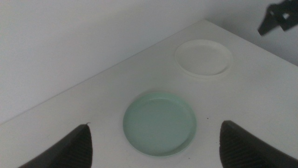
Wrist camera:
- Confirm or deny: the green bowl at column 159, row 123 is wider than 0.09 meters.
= yes
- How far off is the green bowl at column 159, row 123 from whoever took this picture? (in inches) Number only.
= 21.7
